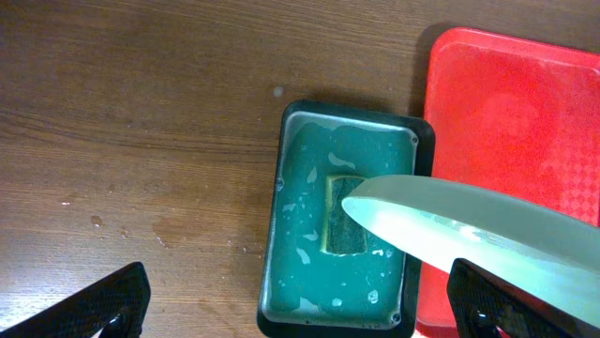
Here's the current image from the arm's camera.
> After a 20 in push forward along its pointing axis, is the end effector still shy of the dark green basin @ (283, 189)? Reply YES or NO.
NO
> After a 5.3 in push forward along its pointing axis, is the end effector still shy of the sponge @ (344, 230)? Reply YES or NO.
YES
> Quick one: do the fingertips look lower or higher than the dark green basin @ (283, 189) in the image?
lower
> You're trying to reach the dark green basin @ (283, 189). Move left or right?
left
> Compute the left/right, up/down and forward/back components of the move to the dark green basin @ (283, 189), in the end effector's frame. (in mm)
left: 22 mm; down: 115 mm; forward: 257 mm
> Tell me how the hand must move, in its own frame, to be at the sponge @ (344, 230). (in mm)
right: 51 mm; down: 152 mm; forward: 223 mm
